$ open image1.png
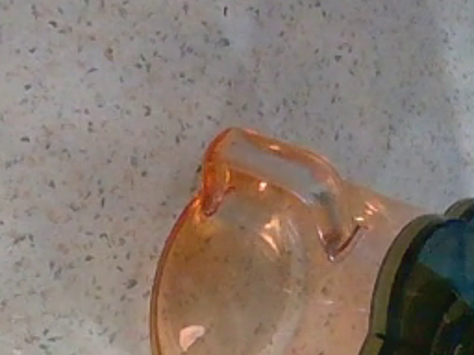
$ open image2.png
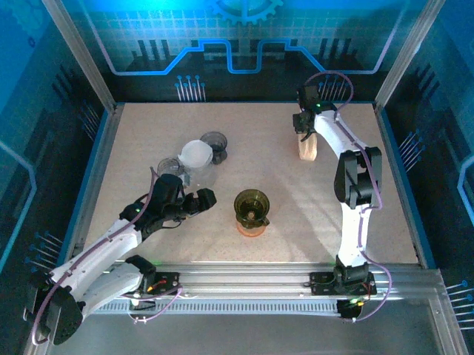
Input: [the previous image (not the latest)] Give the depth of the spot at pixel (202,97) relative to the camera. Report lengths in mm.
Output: around 264 millimeters
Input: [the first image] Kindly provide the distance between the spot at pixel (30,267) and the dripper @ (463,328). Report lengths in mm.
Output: around 124 millimeters
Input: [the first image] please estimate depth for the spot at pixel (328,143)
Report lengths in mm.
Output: around 321 millimeters
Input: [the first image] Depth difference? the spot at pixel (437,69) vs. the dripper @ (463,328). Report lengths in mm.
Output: around 176 millimeters
